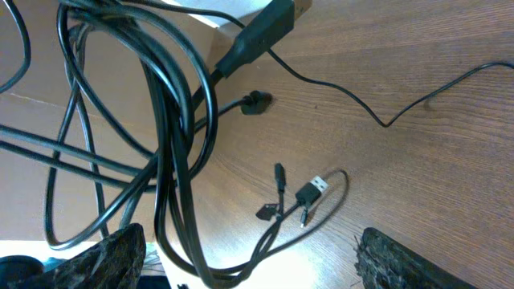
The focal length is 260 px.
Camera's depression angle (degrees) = 34
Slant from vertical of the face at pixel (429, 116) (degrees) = 90
